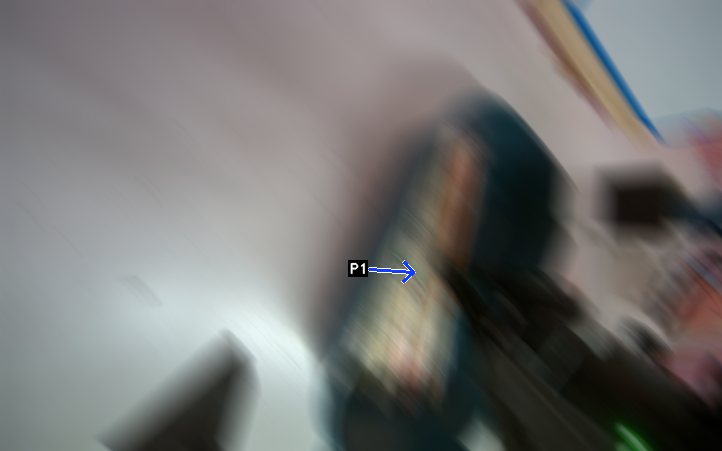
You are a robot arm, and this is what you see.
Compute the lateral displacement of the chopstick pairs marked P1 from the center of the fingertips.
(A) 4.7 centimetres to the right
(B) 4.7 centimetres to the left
A
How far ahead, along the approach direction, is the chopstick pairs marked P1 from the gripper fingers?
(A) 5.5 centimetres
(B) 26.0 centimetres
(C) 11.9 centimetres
C
